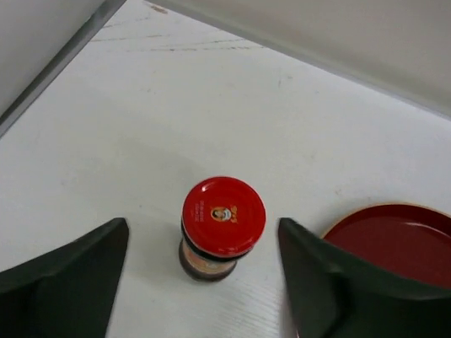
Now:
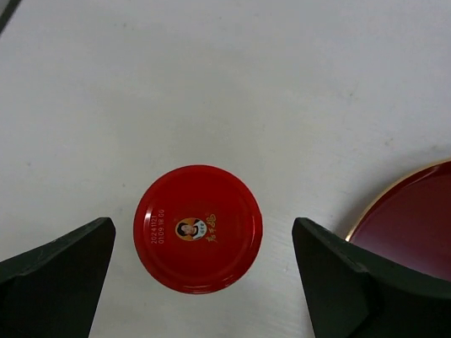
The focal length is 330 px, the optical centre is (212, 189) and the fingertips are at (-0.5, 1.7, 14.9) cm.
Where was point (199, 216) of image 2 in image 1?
[226, 206]
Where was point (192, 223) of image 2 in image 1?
[222, 210]
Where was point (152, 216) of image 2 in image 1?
[196, 204]
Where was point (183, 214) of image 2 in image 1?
[216, 204]
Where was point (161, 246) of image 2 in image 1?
[202, 223]
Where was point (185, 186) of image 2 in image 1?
[217, 188]
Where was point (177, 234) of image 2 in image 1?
[212, 216]
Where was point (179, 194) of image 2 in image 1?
[214, 192]
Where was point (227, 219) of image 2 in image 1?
[244, 210]
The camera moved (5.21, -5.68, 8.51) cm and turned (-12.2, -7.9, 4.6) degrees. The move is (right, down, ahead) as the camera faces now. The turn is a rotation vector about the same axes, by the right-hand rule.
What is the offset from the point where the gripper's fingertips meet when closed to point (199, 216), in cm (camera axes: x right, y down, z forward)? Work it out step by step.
Same point in image 1: (226, 206)
Lens distortion: small
Without the rotation = (226, 206) rotated by (12.2, 7.9, -4.6) degrees = (271, 132)
Parallax in y = 132 - 216 = -84 px
Pixels from centre = 132 - 189 = -57 px
Depth = (focal length * move down - pixels from centre * move ahead) / parallax = (330 * (-5.68) - (-57) * 8.51) / (-84) = (-1874.4 - (-485.07)) / (-84) = -1389.33 / (-84) = 16.5 cm
Right of the camera = (x - centre x) * depth / focal length = (199 - 212) * 16.5 / 330 = -0.7 cm
Down from the camera = (y - centre y) * depth / focal length = (216 - 189) * 16.5 / 330 = 1.4 cm
From the fingertips = (right, down, depth) - fingertips = (-0.7, 1.4, 16.5) - (-0.5, 1.7, 14.9) = (-0.2, -0.3, 1.6) cm
Would the fingertips close on that exact spot? maybe
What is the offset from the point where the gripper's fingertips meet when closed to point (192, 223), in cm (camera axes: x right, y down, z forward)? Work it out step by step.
Same point in image 1: (222, 210)
Lens distortion: small
Without the rotation = (222, 210) rotated by (12.2, 7.9, -4.6) degrees = (267, 136)
Parallax in y = 136 - 223 = -87 px
Pixels from centre = 136 - 189 = -53 px
Depth = (focal length * move down - pixels from centre * move ahead) / parallax = (330 * (-5.68) - (-53) * 8.51) / (-87) = (-1874.4 - (-451.03)) / (-87) = -1423.37 / (-87) = 16.4 cm
Right of the camera = (x - centre x) * depth / focal length = (192 - 212) * 16.4 / 330 = -1.0 cm
Down from the camera = (y - centre y) * depth / focal length = (223 - 189) * 16.4 / 330 = 1.7 cm
From the fingertips = (right, down, depth) - fingertips = (-1.0, 1.7, 16.4) - (-0.5, 1.7, 14.9) = (-0.5, 0.0, 1.5) cm
Would the fingertips close on that exact spot? maybe
